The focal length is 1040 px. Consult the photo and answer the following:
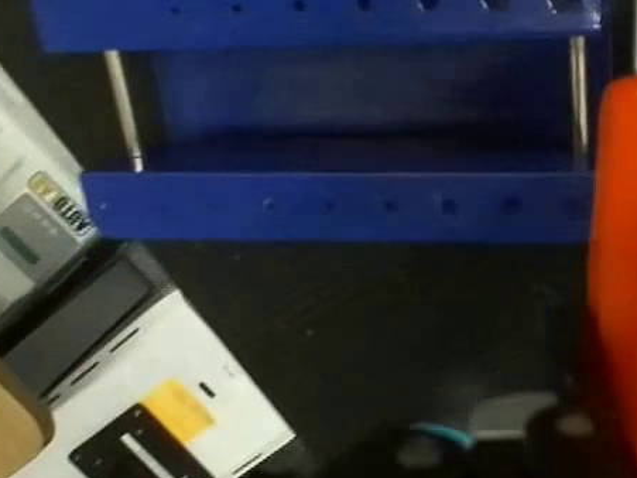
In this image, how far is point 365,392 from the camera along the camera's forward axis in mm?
488

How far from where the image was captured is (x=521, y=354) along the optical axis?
1.522 feet

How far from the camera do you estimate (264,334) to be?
19.35 inches

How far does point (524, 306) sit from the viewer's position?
457mm

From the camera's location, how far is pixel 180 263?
494 millimetres
